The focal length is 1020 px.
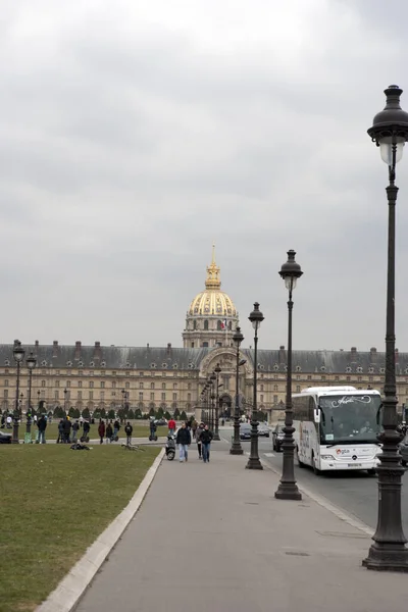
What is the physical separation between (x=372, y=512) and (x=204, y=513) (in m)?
3.81

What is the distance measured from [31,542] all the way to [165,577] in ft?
7.64

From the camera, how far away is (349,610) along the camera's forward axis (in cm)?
905

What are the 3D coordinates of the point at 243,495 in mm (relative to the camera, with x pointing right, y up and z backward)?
(874, -4210, -22594)

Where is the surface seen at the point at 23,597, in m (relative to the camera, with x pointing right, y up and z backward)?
(-1.52, -2.47, -8.60)

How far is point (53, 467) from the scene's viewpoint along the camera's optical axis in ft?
91.4

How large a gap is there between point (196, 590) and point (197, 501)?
10.9m

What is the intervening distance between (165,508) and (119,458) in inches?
681

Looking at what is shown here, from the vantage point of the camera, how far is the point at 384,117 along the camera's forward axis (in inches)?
489

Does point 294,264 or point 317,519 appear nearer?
point 317,519

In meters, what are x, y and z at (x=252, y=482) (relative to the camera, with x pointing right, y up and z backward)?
(1.28, -4.67, -26.81)

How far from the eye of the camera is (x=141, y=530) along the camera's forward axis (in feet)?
48.6

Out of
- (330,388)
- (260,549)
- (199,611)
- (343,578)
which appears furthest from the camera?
(330,388)

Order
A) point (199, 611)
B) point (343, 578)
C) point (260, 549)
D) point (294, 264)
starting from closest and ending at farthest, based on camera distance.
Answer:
point (199, 611) < point (343, 578) < point (260, 549) < point (294, 264)

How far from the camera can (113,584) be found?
993 centimetres

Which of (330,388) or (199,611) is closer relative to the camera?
(199,611)

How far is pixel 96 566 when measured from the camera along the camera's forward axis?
428 inches

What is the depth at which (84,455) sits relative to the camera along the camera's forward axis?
36.1 metres

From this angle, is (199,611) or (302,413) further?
(302,413)

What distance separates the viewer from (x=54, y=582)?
9.34 metres

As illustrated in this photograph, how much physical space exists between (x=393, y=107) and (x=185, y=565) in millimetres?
6048

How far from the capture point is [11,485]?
21.3 meters

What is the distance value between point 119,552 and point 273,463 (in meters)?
26.9
